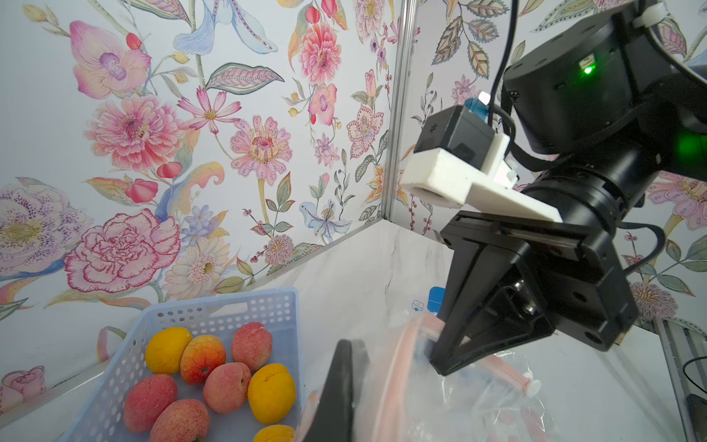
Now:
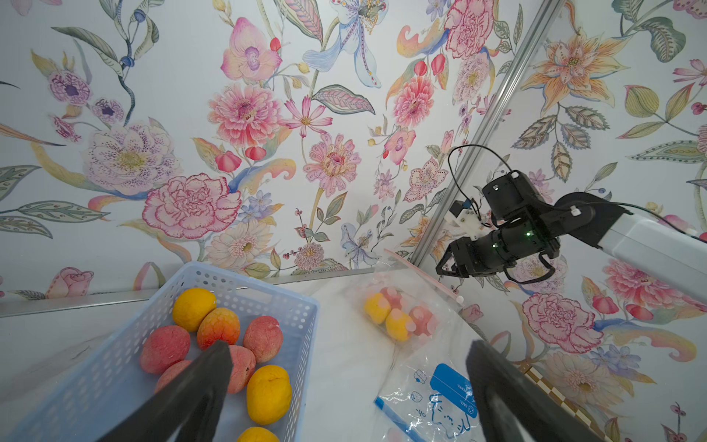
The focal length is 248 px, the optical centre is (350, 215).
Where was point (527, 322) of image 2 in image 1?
hidden
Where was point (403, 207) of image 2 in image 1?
[353, 165]
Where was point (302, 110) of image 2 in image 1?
[201, 105]
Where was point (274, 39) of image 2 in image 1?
[129, 35]
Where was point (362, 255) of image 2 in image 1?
[332, 226]
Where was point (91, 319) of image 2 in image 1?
[59, 411]
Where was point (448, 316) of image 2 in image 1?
[429, 247]
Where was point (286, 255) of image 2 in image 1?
[254, 259]
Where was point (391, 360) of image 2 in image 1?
[386, 307]
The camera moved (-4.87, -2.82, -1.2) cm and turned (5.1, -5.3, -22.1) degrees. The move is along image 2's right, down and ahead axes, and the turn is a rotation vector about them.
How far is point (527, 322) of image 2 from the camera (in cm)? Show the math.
Same point in image 1: hidden, so can't triangulate
Estimated depth ≈ 69.7 cm
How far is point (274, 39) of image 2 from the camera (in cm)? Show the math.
Same point in image 1: (129, 35)
Lens distortion: small, but non-square pixels can throw off triangulation
Estimated depth ≈ 41.9 cm
